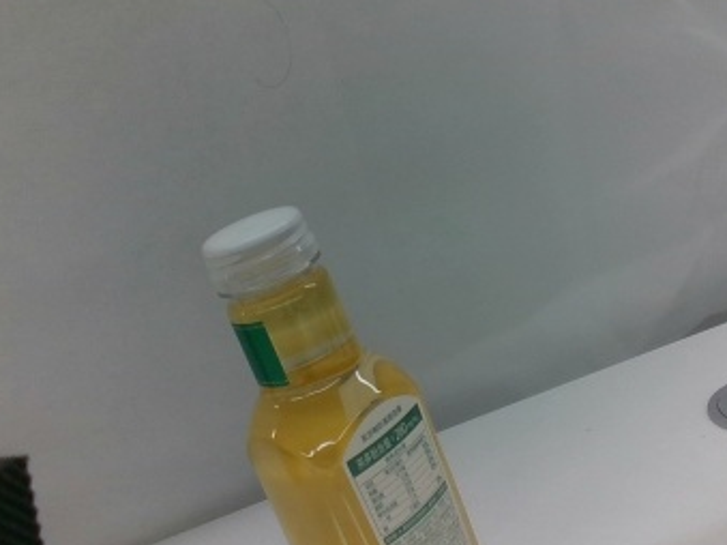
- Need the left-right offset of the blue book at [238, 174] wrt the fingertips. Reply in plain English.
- This photo doesn't show any blue book.
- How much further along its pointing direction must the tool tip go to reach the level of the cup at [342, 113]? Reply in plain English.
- I can't tell, because I don't see any cup.
